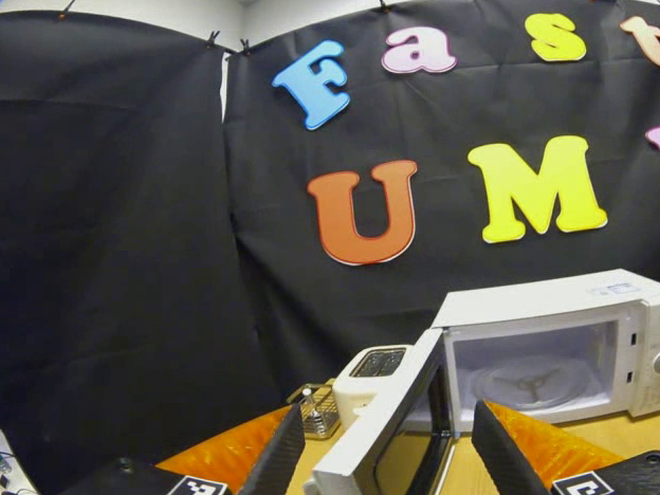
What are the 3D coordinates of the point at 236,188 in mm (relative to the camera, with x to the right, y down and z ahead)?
(-288, -201, 989)

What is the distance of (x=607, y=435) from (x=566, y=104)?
901 mm

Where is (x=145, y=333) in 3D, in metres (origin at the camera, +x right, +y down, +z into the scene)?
(-0.482, 0.235, 0.748)

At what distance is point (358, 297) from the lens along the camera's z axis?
881mm

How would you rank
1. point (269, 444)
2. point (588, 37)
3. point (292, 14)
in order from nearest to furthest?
1. point (269, 444)
2. point (588, 37)
3. point (292, 14)

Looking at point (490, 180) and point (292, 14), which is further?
point (292, 14)

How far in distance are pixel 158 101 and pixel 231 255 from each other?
0.577 meters

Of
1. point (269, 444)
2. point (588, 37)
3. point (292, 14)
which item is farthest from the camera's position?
point (292, 14)

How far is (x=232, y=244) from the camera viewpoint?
0.964 m

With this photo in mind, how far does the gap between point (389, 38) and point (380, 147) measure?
440mm

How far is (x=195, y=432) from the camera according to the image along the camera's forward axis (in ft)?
2.501

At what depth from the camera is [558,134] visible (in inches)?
27.25

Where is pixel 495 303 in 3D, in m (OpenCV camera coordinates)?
(0.262, 0.101, 0.485)

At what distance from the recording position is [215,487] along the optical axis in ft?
0.220

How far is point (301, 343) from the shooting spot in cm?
95.7

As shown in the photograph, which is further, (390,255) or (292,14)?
(292,14)

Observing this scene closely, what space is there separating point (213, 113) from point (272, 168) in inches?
11.85

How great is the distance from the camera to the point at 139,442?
644mm

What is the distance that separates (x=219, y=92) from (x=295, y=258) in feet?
2.221

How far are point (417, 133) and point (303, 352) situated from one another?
2.537 ft

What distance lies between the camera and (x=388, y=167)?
86.0 centimetres

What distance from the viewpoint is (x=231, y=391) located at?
86.8 centimetres
